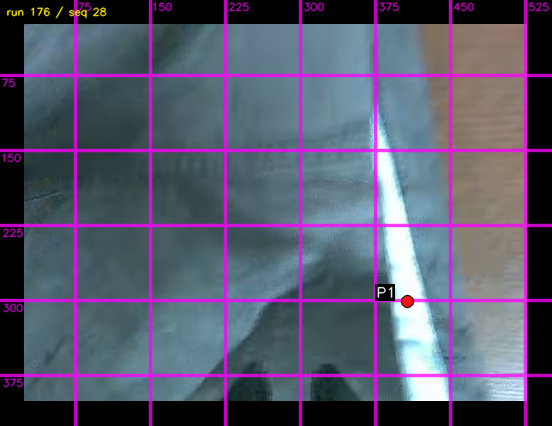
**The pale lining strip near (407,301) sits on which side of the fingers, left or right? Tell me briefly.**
Right.

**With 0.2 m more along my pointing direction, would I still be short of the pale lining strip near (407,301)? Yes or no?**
No.

